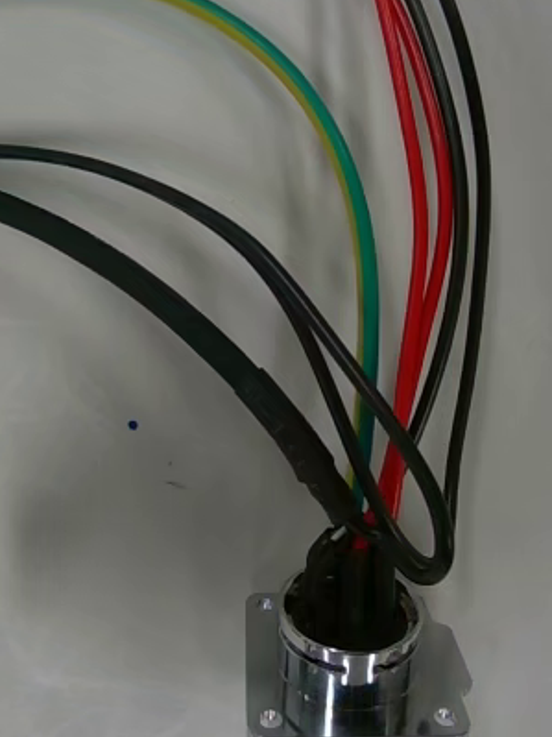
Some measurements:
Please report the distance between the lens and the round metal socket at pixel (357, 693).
4.2 inches.
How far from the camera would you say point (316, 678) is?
4.2 inches.
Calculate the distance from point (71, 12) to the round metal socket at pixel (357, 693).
4.7 inches.
